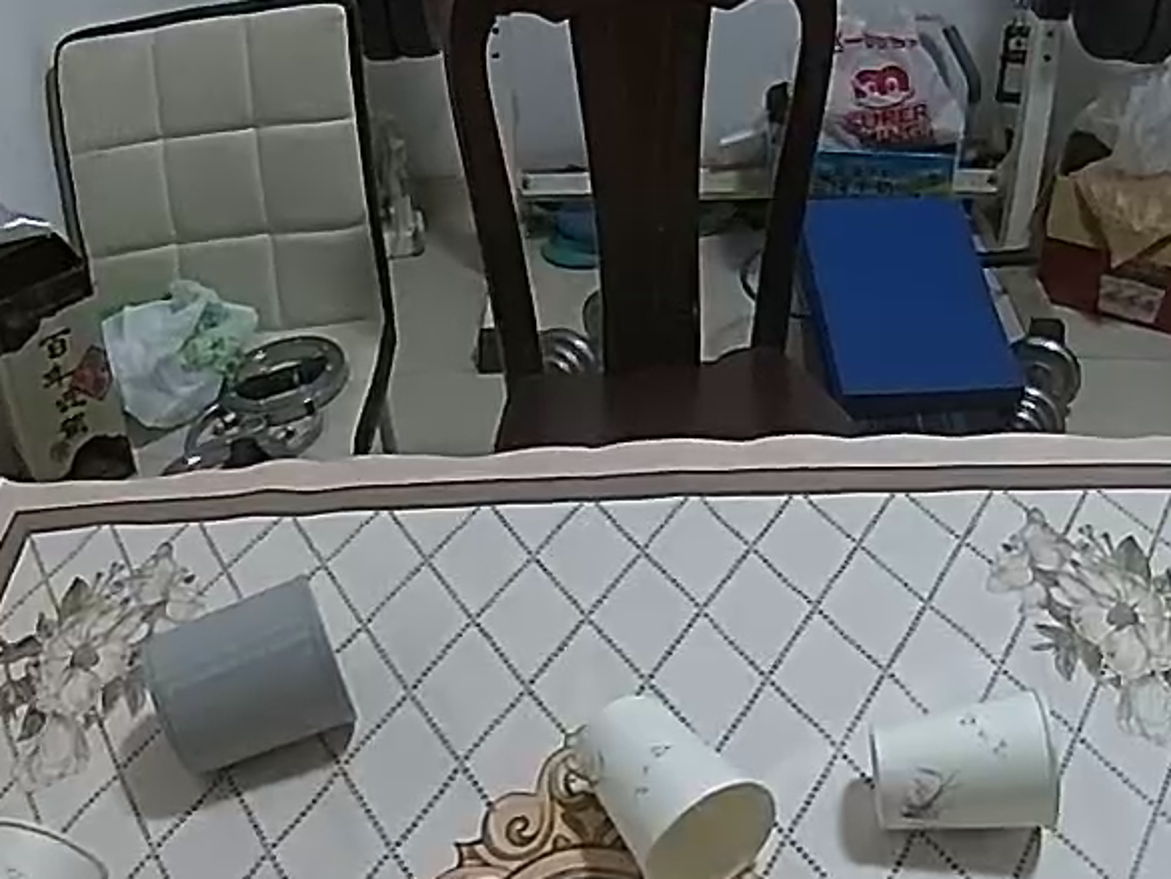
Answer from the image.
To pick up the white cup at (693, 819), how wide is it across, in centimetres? 5.8 centimetres
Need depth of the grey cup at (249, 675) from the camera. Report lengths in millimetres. 590 millimetres
